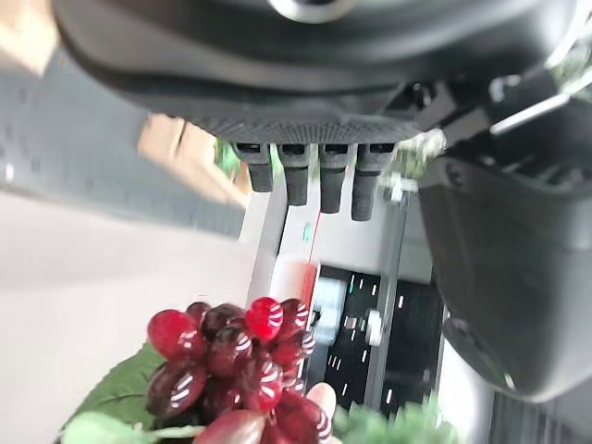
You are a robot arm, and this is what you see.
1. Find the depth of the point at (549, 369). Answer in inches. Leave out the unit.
2.6
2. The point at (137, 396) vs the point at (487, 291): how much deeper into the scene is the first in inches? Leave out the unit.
3.4
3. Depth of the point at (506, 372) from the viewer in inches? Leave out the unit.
2.9
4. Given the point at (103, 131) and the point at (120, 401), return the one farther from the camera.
point at (103, 131)
